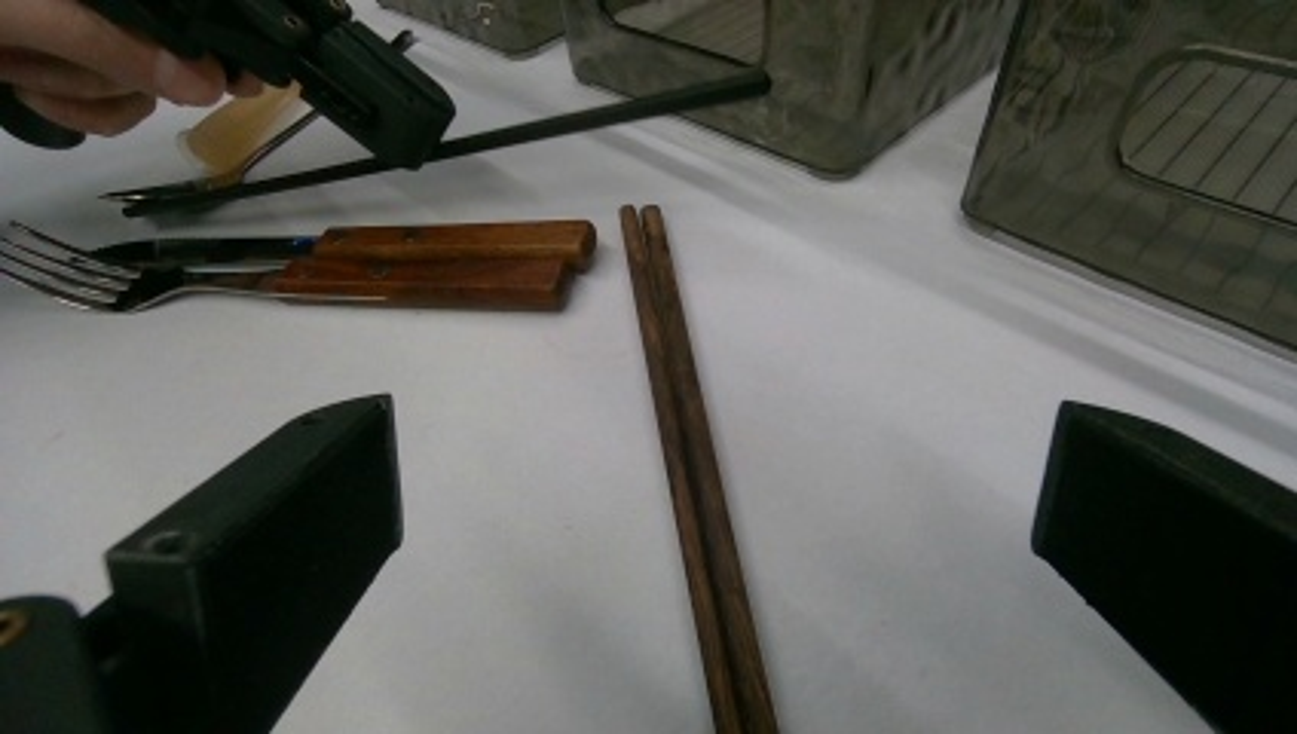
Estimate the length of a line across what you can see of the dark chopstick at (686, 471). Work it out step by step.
Actual span ≈ 1.2 cm
Edges: (666, 475), (717, 466)
Apparent span = √((717 − 666)² + (475 − 466)²) = 52 px
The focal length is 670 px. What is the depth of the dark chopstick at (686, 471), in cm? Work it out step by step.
Distance = focal length × actual span ÷ apparent span = 670 × 1.2 ÷ 52 = 15.5 cm
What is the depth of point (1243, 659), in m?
0.06
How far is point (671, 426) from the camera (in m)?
0.17
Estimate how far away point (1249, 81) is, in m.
0.14
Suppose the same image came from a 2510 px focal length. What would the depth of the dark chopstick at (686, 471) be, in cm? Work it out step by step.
Distance = focal length × actual span ÷ apparent span = 2510 × 1.2 ÷ 52 = 57.9 cm
